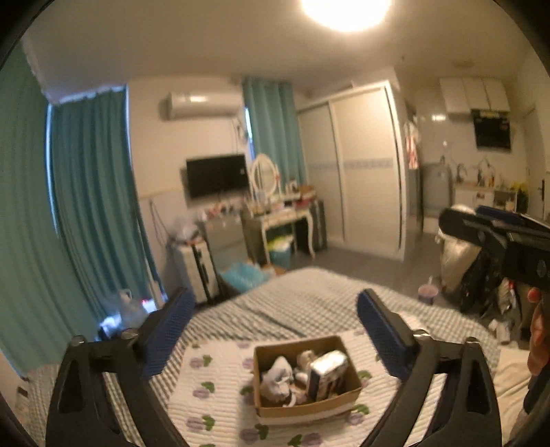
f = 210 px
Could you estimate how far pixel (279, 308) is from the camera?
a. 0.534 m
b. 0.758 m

b.

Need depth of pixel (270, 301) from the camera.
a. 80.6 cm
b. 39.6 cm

a.

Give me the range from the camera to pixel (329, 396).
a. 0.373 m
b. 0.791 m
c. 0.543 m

a.

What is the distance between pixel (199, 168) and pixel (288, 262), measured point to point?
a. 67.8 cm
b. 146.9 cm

b.

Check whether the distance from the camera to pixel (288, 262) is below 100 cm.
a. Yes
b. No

b.

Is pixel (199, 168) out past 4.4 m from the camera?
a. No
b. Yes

a.

